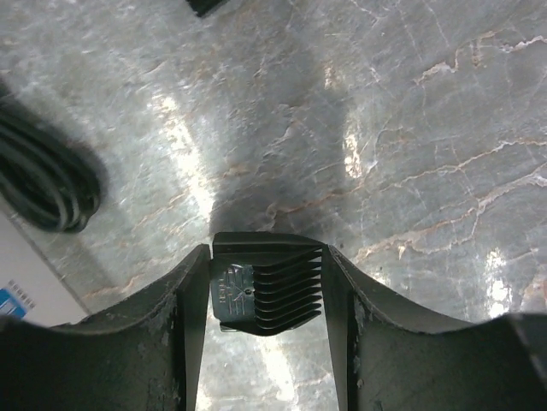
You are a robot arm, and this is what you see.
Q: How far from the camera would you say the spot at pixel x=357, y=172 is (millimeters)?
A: approximately 144 millimeters
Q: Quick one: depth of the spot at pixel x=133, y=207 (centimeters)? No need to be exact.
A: approximately 15 centimeters
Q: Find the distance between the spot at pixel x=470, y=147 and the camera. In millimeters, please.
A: approximately 137 millimeters
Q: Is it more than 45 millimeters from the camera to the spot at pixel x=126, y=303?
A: yes
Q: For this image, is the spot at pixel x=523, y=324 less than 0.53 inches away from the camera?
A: no
